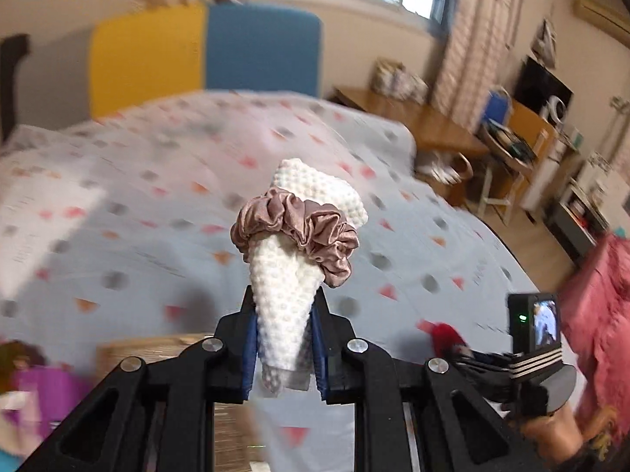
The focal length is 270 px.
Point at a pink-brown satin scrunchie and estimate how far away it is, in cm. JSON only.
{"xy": [319, 230], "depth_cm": 12.4}
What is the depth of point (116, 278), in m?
0.320
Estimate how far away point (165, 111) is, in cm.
67.4
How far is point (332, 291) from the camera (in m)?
0.353
